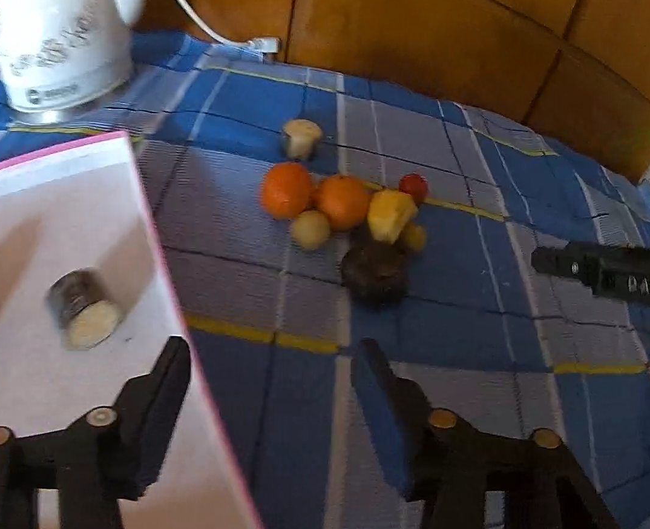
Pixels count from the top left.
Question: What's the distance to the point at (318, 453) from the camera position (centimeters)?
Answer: around 17.4 centimeters

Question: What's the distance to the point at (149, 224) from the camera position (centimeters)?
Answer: around 19.4 centimeters

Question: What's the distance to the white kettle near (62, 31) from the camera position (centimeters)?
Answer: around 21.3 centimeters

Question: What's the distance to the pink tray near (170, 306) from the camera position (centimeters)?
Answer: around 17.1 centimeters

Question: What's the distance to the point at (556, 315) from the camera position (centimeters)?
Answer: around 28.2 centimeters

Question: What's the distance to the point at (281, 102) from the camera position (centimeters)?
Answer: around 36.1 centimeters

